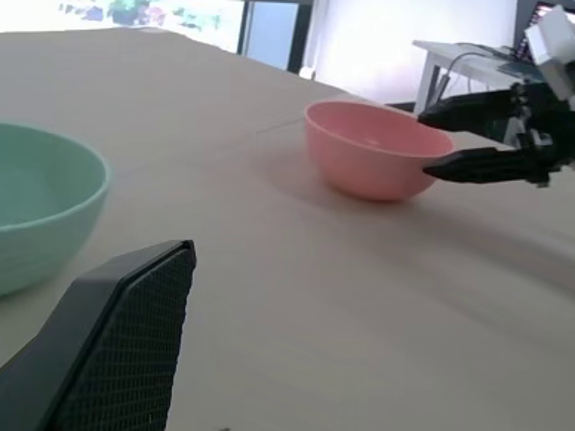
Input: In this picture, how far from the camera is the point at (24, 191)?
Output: 35.5 cm
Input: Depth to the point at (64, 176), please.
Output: 34.7 cm
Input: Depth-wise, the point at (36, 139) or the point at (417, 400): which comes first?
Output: the point at (417, 400)
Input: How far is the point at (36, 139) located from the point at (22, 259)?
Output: 10.7 cm
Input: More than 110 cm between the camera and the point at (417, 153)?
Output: no
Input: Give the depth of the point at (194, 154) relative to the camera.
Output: 50.9 cm
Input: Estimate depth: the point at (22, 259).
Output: 27.2 cm
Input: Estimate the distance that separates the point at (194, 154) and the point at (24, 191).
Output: 17.5 cm
